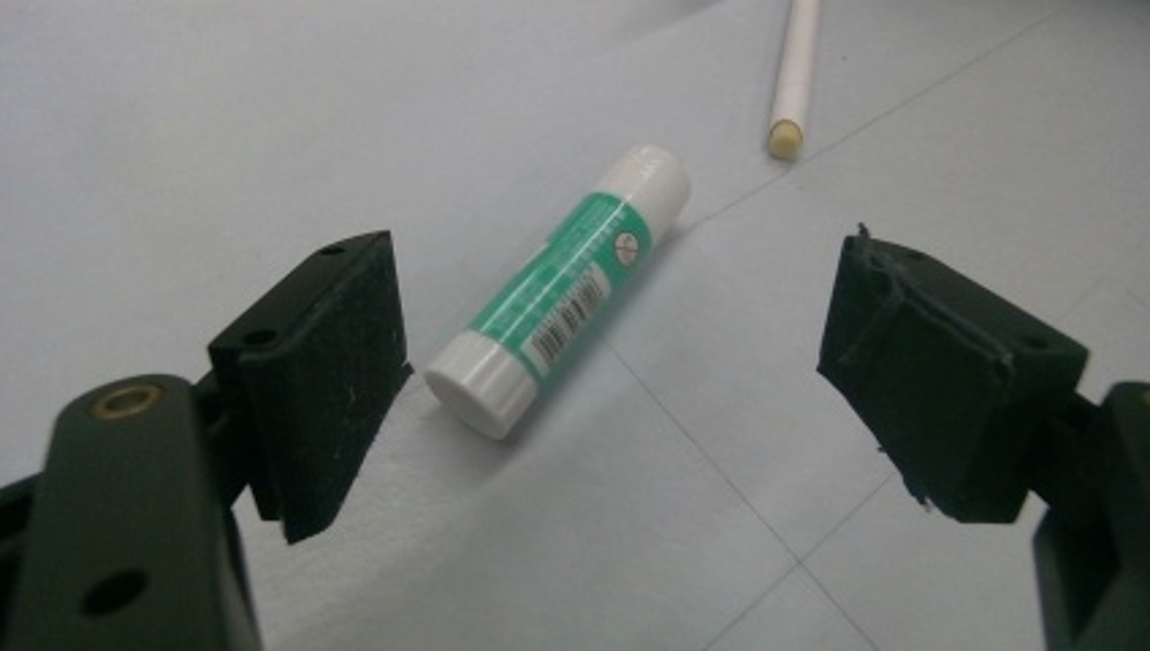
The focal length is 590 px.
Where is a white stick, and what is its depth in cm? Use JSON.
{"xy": [796, 66], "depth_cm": 22.8}
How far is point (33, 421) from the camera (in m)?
0.152
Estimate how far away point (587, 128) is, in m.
0.220
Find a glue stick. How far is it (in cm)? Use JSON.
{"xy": [489, 372], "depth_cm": 13.8}
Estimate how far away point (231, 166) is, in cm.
20.5
